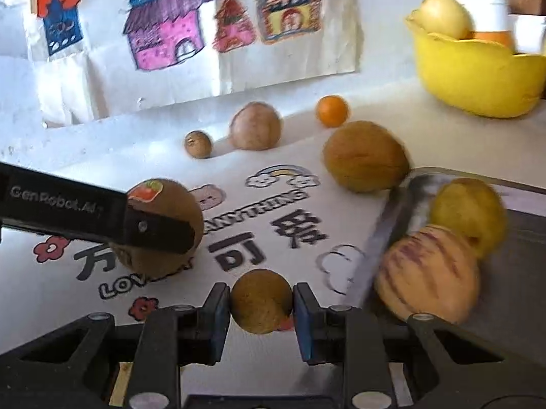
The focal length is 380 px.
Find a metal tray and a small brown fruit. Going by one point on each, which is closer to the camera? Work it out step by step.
Metal tray: pixel (532, 202), depth ~ 24.3 cm
Small brown fruit: pixel (261, 301), depth ~ 12.8 cm
Compare the depths: 12.8 < 24.3
Answer: small brown fruit
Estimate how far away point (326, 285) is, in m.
0.21
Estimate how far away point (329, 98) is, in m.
0.38
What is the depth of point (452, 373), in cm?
5.8
